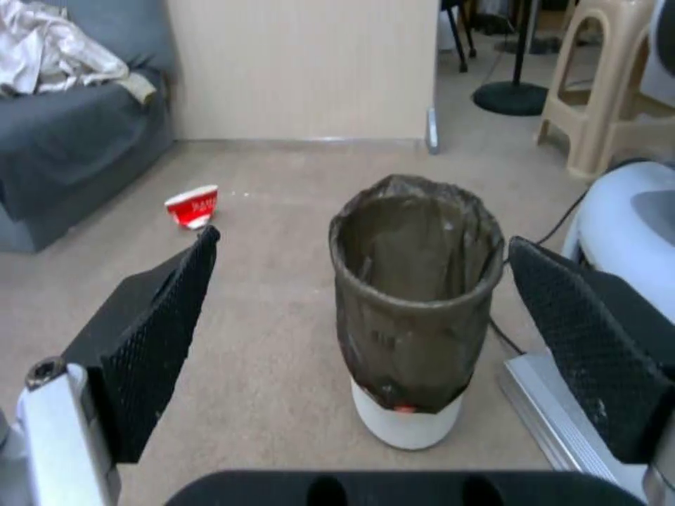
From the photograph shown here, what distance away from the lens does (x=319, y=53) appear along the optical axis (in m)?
1.41

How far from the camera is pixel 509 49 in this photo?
2774 mm

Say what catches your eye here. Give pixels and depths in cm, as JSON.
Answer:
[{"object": "trash can", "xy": [415, 308], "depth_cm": 40.8}]

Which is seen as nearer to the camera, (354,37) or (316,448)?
(316,448)

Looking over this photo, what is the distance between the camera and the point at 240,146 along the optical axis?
154.8cm

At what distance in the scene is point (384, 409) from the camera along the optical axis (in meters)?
0.51

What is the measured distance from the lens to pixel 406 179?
60.0cm

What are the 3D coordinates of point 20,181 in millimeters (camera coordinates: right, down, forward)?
(-868, -142, 913)

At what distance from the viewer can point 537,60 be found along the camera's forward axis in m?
2.43

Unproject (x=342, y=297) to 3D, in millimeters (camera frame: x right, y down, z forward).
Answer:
(5, 51, 502)

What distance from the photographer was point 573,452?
1.608ft

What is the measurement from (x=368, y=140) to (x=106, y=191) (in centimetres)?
103.6

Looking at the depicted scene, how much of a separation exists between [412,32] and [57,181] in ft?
4.21

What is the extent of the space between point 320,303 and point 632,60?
112.1cm

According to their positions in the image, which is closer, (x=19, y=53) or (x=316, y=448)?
(x=316, y=448)

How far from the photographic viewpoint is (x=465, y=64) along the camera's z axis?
2.35 m

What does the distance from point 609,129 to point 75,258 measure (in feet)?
5.59
